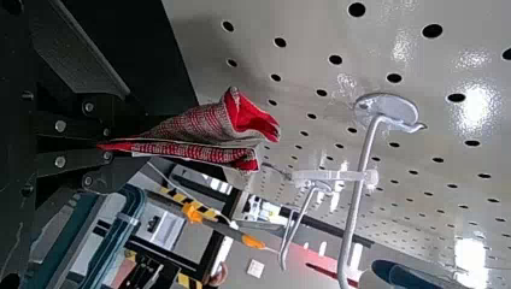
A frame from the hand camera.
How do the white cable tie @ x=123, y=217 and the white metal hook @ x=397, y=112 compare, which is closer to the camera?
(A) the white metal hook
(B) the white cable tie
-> A
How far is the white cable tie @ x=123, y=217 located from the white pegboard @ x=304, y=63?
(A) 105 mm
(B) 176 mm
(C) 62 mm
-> B
